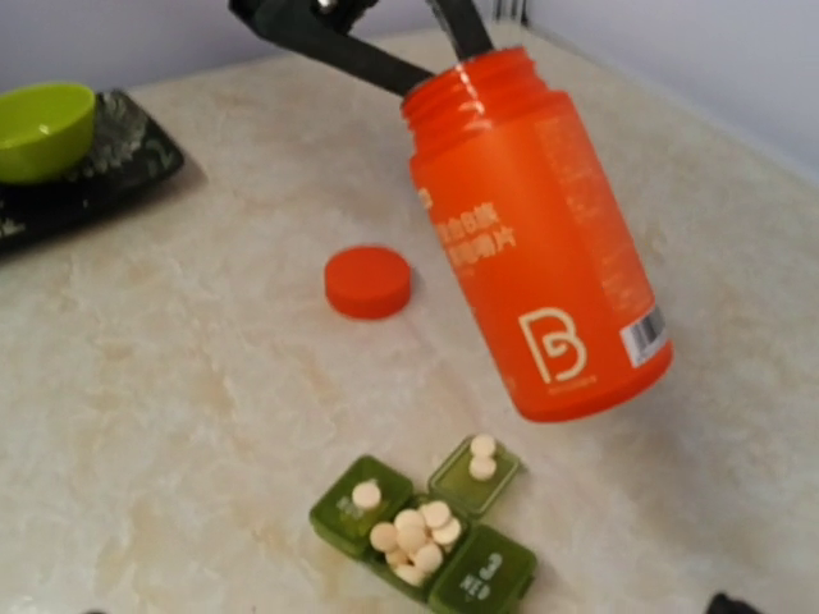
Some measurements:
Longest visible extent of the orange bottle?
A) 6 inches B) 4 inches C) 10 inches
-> B)
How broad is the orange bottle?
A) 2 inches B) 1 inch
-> A)
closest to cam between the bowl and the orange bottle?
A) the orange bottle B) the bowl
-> A)
